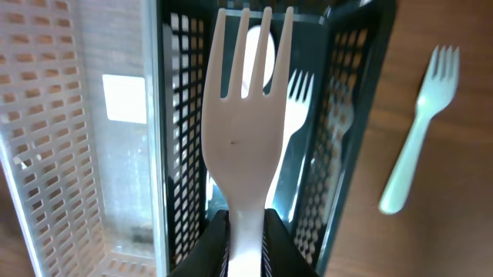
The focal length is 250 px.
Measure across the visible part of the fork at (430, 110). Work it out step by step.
Actual size ≈ 15.6 cm
Edge pixels: (394, 213), (452, 49)
Apparent size = √((452 - 394)² + (213 - 49)²) = 174 px
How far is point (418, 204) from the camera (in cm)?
25.3
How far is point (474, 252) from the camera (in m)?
0.26
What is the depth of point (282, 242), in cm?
7.1
